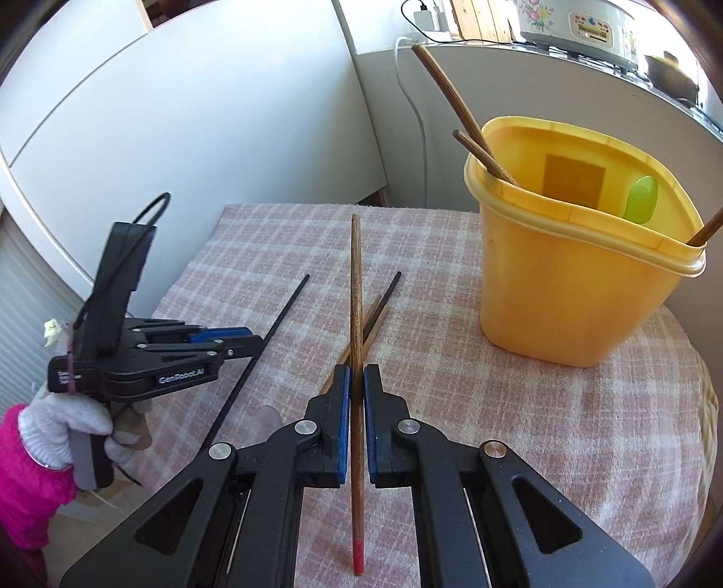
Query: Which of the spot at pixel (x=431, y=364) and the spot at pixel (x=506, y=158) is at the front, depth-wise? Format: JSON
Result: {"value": "spot at pixel (x=506, y=158)"}
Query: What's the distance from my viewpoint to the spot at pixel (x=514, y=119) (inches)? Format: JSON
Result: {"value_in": 5.1}
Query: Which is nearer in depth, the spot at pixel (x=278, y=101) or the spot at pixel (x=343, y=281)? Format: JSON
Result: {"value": "spot at pixel (x=343, y=281)"}
